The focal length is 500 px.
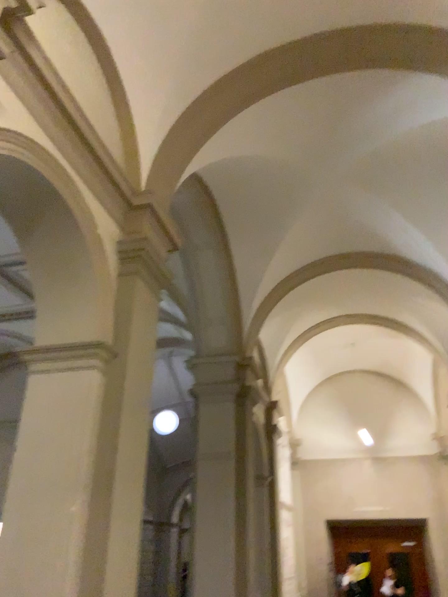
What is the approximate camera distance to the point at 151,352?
14.6 feet

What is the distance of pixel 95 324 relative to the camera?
400 centimetres

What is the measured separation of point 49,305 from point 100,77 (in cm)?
214

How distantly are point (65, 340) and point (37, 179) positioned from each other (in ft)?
4.24

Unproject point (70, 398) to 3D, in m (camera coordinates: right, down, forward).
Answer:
(-1.16, 0.77, 3.76)

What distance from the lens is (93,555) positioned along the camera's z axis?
3.39 meters

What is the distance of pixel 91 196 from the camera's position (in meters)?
4.03

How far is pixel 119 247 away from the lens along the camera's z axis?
430cm

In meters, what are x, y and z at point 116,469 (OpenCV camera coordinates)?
(-0.81, 1.29, 3.75)

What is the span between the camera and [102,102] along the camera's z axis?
14.9ft

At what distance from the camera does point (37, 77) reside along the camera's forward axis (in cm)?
333

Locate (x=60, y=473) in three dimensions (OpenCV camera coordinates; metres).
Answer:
(-1.15, 1.23, 3.50)

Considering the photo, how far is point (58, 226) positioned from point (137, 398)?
1.51 m

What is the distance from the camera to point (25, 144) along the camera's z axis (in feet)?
10.7

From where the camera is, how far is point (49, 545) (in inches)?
129
